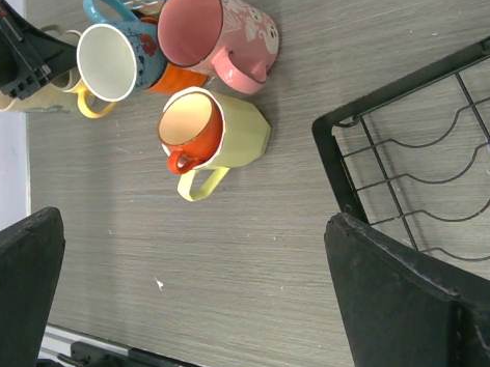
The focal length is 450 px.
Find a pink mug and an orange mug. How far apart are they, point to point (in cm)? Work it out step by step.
Pink mug: at (218, 34), depth ≈ 42.2 cm
Orange mug: at (190, 122), depth ≈ 44.2 cm
Gap across the image ≈ 8.5 cm
Depth gap = 44.2 - 42.2 = 2.0 cm
Straight-line distance = √(gap across the image² + depth gap²) = √(8.5² + 2.0²) = 8.7 cm
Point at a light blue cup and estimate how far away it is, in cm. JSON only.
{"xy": [120, 57], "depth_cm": 48.4}
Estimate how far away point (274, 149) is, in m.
0.52
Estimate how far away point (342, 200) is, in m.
0.41
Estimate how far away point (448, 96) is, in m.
0.39
